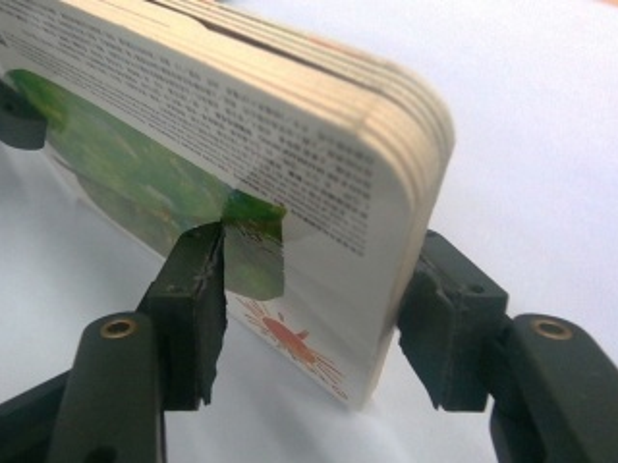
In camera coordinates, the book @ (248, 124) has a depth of 0.065 m.
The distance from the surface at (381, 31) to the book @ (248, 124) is 0.273 m.
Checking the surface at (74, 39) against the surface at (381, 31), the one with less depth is the surface at (74, 39).
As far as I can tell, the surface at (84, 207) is 0.212 m from the camera.
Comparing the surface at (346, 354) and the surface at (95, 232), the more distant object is the surface at (95, 232).
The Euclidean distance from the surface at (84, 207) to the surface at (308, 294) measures 0.171 m.
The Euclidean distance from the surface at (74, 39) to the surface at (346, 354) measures 0.091 m.
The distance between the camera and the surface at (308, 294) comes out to 0.093 m.
